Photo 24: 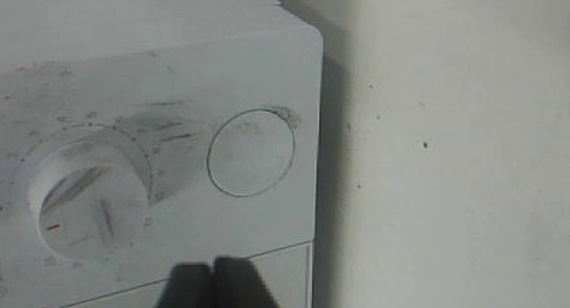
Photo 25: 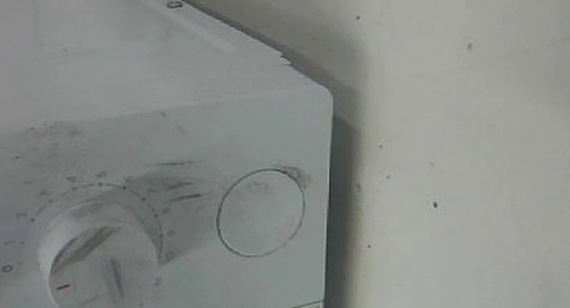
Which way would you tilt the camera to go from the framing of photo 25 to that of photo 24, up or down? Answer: down
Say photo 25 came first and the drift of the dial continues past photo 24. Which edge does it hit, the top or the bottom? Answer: the top
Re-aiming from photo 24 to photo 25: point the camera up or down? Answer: up
